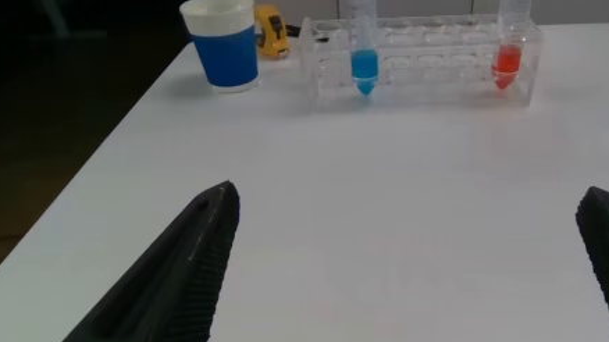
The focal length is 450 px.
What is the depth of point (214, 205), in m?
0.10
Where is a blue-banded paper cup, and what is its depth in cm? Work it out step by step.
Position in the image: (217, 14)
Edges: (195, 44), (254, 41)
Apparent span = √((254 - 195)² + (44 - 41)²) = 59 px
Actual span ≈ 6.2 cm
Distance = focal length × actual span / apparent span = 450 × 6.2 / 59 = 47.3 cm
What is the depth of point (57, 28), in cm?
302.7
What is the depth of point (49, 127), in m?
2.04
